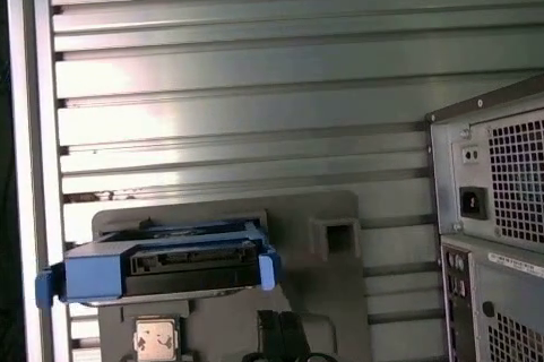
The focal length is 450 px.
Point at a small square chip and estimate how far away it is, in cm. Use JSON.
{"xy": [156, 337], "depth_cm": 34.8}
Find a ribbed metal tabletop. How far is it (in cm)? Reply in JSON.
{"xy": [284, 29], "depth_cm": 38.2}
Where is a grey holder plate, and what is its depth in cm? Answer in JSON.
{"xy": [340, 279], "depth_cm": 37.0}
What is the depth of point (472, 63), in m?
0.39
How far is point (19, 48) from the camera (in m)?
0.37
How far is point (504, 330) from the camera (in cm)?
28.5
